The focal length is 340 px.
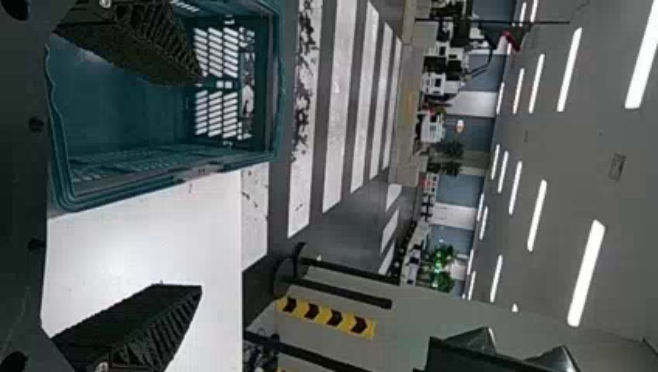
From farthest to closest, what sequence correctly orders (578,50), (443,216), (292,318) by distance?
(443,216) → (578,50) → (292,318)

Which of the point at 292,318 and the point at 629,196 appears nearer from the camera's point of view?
the point at 292,318

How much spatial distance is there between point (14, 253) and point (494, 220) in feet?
35.703

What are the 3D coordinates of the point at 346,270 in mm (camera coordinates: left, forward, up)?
(-151, 2875, -736)

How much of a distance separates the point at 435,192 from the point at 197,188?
14.842 m

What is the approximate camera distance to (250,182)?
81.71 inches

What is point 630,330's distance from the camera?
2.683 meters

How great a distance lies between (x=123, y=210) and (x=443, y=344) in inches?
62.94

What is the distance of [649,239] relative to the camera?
2.636 meters

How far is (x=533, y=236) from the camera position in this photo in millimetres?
5765

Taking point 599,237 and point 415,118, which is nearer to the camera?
point 599,237

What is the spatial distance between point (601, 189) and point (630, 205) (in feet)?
2.143

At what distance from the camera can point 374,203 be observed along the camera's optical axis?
5798 mm

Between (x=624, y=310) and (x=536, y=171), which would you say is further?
(x=536, y=171)

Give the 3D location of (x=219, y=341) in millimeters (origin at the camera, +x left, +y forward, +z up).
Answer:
(224, 684, -323)

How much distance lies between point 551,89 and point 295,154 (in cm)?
580.5

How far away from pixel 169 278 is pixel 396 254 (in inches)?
376.42

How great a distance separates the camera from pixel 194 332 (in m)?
0.607

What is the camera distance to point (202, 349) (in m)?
0.636

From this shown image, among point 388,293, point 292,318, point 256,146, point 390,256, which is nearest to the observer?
point 256,146

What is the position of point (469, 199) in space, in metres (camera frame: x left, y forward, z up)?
(-5.896, 14.123, -0.621)

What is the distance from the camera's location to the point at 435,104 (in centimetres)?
954.6

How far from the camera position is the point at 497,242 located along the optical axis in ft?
29.153
